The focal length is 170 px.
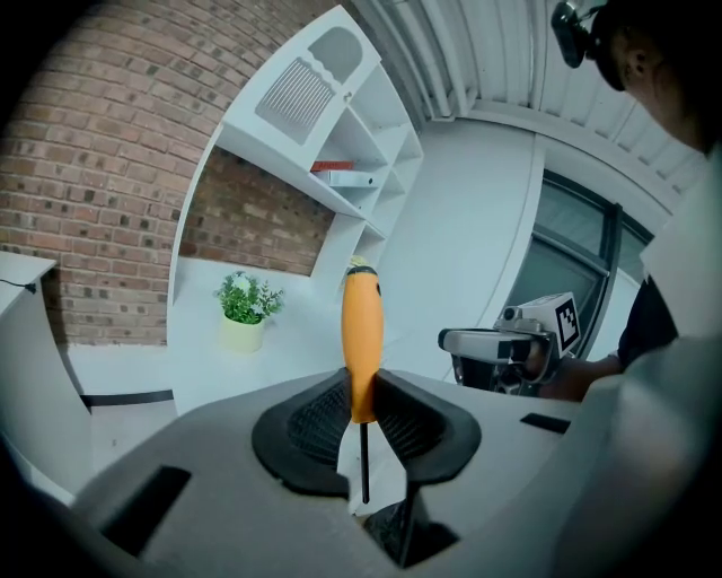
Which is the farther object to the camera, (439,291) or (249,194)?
(439,291)

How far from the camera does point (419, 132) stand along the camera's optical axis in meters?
1.26

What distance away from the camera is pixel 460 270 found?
3.493ft

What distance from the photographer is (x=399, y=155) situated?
3.294 feet

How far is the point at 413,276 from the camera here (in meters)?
1.22

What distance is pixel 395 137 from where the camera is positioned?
30.19 inches

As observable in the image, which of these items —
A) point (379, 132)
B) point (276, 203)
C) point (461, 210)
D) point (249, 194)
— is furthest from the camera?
point (461, 210)

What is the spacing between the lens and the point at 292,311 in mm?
667

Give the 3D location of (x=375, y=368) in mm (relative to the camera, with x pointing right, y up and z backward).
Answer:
(10, -57, -108)

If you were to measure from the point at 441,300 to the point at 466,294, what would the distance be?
0.17 meters

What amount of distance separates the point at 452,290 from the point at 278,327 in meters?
1.07

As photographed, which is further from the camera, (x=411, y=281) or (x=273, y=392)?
(x=411, y=281)

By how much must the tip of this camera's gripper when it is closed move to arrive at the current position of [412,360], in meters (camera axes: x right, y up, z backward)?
(0.375, -0.515, -1.060)

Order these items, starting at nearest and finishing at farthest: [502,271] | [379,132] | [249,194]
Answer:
[249,194]
[379,132]
[502,271]

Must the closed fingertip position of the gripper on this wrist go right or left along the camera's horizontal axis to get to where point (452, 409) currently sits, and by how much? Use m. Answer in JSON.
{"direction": "right", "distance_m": 0.028}

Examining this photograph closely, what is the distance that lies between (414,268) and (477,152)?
3.691 feet

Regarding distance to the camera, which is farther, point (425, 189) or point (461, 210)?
point (425, 189)

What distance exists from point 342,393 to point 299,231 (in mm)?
944

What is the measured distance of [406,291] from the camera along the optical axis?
1233 millimetres

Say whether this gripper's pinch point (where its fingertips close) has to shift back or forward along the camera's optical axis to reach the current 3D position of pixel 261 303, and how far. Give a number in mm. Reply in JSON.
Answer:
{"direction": "forward", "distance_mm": 279}

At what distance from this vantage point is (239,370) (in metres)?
0.30

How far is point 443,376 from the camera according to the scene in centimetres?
104.6

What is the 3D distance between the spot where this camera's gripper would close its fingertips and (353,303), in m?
0.04

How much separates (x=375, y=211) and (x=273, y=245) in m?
0.66

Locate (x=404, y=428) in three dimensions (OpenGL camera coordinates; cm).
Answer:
(2.4, -7.7, -7.4)

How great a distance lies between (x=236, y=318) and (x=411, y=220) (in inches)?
50.62

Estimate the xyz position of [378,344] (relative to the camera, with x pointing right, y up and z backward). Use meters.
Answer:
(0.012, -0.041, -0.111)
